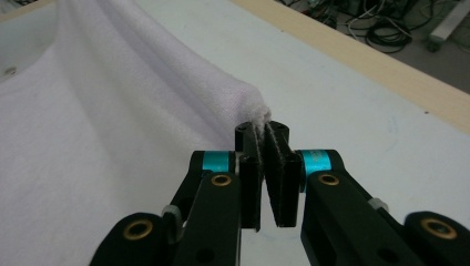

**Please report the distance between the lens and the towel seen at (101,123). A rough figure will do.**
27 cm.

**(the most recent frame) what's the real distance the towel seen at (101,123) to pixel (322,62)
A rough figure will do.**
27 cm.

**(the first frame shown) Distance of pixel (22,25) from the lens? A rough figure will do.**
42 cm.

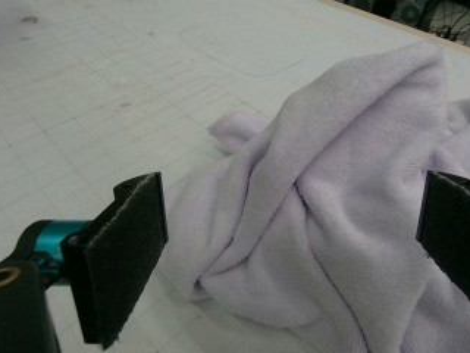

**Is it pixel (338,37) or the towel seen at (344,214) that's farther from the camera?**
Pixel (338,37).

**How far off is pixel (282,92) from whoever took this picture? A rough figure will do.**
29 cm.

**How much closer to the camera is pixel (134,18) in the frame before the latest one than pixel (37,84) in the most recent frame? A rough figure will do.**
7 cm.

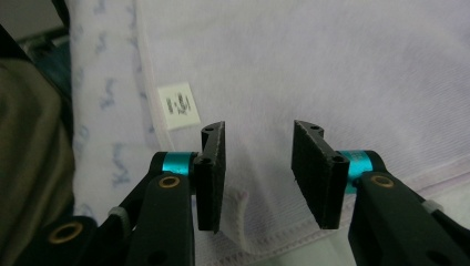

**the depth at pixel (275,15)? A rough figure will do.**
22 cm.

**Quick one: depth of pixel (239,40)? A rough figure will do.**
21 cm.

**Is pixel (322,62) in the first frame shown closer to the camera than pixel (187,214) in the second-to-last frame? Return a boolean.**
False

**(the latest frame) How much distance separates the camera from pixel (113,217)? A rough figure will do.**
6 cm.

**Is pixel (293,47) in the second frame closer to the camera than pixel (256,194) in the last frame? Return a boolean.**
False

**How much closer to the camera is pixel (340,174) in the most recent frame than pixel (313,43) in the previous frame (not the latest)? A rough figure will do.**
29 cm.

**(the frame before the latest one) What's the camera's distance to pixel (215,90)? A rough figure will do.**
29 cm.

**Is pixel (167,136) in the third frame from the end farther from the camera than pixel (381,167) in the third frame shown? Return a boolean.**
True

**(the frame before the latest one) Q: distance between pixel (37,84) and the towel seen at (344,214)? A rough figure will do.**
30 cm.

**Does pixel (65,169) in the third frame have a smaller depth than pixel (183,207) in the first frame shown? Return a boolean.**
False

